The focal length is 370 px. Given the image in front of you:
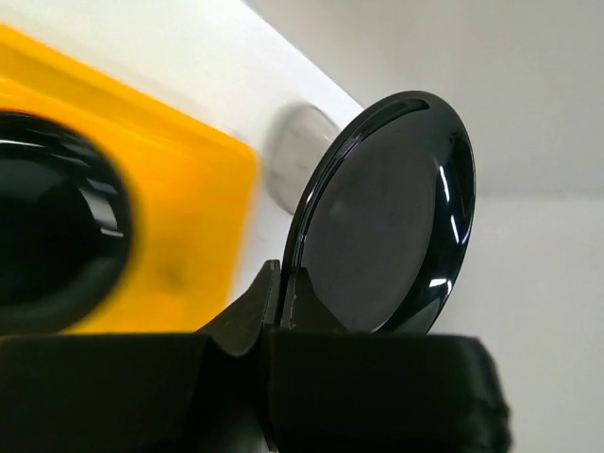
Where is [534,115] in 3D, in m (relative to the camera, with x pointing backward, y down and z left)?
(-0.500, -0.156, -0.317)

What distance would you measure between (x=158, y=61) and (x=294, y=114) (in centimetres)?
17.8

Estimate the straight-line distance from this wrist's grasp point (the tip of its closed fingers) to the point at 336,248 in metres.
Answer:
0.029

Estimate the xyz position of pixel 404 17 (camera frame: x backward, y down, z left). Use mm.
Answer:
(-380, -220, -106)

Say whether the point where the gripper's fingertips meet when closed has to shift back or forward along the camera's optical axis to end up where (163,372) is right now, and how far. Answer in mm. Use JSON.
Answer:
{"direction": "back", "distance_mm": 117}

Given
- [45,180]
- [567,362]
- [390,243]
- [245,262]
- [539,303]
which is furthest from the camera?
[539,303]

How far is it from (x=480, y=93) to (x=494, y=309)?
45.7cm

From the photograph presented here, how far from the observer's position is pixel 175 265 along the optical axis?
358 millimetres

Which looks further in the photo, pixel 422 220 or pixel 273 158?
pixel 273 158

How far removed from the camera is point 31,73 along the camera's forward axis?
0.242m

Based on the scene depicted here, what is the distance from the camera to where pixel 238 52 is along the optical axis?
406mm

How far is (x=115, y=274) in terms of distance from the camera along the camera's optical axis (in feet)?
0.907

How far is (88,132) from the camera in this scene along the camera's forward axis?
29.6 centimetres

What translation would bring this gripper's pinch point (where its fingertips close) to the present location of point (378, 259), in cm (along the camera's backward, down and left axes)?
(-4.5, -0.1, -4.6)

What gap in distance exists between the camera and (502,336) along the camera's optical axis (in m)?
0.722

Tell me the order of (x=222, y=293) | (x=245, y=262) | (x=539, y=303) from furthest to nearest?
(x=539, y=303)
(x=245, y=262)
(x=222, y=293)

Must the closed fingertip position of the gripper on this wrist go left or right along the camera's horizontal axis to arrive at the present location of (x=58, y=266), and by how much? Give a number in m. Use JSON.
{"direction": "left", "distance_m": 0.162}

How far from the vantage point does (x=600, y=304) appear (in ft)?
2.083

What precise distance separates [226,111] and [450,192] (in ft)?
0.879

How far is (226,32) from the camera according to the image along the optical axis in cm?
39.3

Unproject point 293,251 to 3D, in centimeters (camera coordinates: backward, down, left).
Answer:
(-13.5, 0.8, 0.3)

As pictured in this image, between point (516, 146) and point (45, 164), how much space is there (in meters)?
0.632

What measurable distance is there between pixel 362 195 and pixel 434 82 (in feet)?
1.253

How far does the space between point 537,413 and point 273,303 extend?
0.766 m

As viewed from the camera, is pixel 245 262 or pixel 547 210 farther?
pixel 547 210

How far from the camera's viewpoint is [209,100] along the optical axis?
382 millimetres
